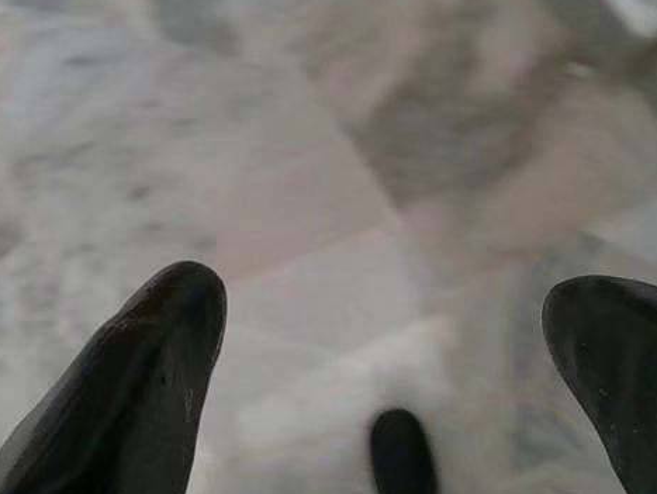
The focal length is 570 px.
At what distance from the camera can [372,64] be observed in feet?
2.627

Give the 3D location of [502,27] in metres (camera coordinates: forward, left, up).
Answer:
(0.804, -0.241, 0.302)

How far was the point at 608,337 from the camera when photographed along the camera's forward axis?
0.085 meters

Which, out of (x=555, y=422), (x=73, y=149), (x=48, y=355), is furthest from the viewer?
(x=73, y=149)

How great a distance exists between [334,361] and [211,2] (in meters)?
0.564

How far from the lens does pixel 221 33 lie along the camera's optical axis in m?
0.841

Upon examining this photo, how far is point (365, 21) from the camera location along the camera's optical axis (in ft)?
2.697

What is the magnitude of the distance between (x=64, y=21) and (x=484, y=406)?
2.673 feet

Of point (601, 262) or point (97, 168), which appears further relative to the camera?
point (97, 168)

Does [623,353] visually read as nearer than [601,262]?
Yes

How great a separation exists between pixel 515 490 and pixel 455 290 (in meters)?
0.227

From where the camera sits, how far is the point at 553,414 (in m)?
0.623

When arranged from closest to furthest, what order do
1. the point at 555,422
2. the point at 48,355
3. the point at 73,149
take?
the point at 555,422, the point at 48,355, the point at 73,149

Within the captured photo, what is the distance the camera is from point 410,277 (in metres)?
0.679

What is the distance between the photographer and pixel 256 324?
27.43 inches

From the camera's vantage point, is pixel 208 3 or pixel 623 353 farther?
pixel 208 3

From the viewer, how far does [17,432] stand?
0.059 metres

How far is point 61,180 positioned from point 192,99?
223mm

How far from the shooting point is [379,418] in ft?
2.084

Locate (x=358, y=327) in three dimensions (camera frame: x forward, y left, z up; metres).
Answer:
(0.673, -0.035, -0.097)

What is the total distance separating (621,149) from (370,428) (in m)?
0.484

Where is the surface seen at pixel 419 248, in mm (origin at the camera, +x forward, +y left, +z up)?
(687, -110, -3)

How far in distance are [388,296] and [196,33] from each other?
1.609 feet
